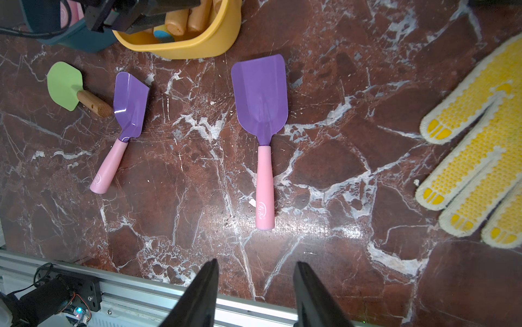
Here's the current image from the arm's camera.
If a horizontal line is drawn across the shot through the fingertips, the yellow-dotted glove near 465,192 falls above it.
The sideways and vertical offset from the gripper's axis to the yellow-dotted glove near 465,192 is 22.1 cm right and 2.4 cm down.
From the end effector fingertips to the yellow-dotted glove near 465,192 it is 24.4 cm.
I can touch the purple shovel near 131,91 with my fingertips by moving 20.0 cm left, 5.4 cm up and 24.7 cm forward.
